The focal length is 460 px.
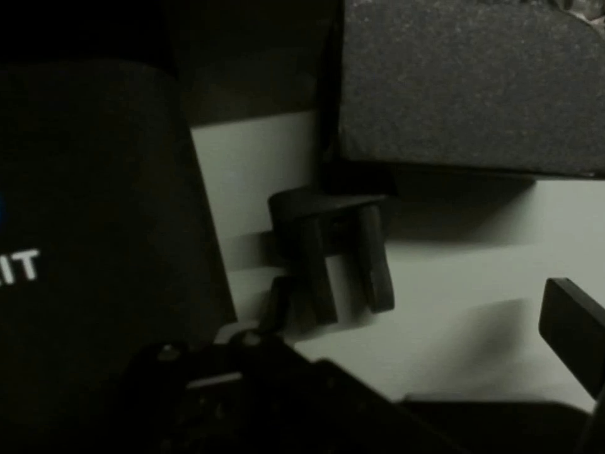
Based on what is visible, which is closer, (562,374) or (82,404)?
(82,404)

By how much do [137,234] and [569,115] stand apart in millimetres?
128

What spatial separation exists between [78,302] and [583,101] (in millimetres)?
155

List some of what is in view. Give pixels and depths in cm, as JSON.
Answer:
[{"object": "black iFixit case", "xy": [54, 221], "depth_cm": 13.6}, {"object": "larger dark block", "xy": [482, 89], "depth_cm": 12.2}]

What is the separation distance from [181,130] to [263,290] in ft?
0.209

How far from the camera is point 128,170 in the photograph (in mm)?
138

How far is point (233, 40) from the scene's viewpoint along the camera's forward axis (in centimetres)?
16.2

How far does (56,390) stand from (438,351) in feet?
0.432

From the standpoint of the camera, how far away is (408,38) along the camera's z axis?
121 mm

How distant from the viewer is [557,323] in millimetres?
144

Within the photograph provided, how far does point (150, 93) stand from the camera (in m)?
0.138

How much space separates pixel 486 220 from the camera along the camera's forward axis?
173 millimetres

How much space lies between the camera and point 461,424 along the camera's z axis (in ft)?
0.283

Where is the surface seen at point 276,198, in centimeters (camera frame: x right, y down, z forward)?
(-0.8, -0.9, 14.4)

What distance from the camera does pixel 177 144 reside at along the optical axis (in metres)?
0.145

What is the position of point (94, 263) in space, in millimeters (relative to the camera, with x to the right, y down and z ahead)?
(-61, 11, 140)

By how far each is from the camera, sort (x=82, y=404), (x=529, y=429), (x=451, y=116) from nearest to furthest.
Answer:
1. (x=529, y=429)
2. (x=451, y=116)
3. (x=82, y=404)

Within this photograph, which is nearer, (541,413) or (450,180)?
(541,413)
